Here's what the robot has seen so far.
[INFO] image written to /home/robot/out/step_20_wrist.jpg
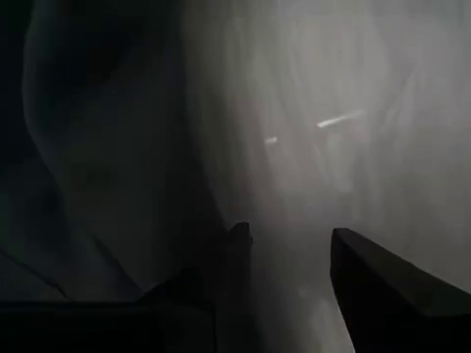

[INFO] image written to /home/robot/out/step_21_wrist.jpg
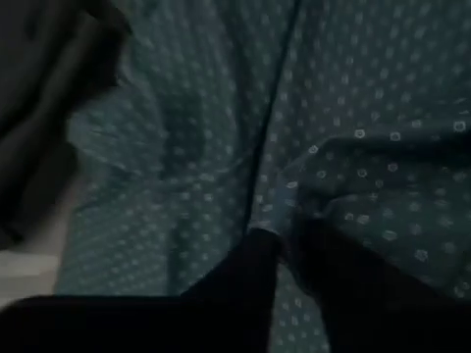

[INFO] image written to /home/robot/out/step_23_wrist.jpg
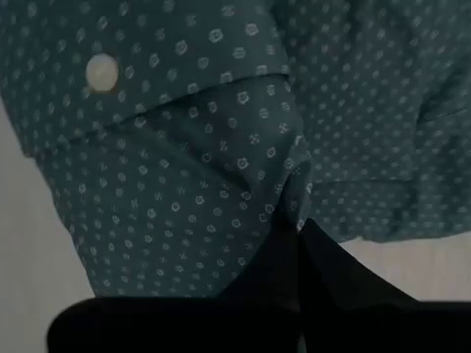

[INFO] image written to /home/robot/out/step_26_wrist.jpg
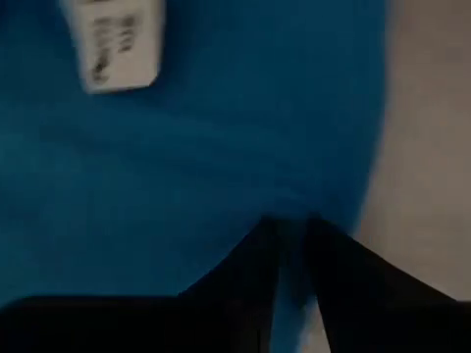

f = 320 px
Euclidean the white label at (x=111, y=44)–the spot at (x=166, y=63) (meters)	0.019
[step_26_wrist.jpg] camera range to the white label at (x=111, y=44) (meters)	0.115
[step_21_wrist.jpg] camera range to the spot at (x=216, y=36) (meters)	0.165
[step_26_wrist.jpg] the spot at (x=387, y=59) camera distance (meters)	0.108
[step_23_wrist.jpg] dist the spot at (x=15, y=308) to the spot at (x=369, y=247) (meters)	0.234
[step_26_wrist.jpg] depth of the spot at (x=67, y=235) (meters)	0.128
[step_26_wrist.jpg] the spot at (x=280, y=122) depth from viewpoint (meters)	0.113
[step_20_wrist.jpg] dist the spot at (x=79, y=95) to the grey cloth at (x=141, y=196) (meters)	0.050
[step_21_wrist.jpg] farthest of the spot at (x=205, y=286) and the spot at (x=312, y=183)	spot at (x=312, y=183)
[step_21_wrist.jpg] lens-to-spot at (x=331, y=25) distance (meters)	0.157
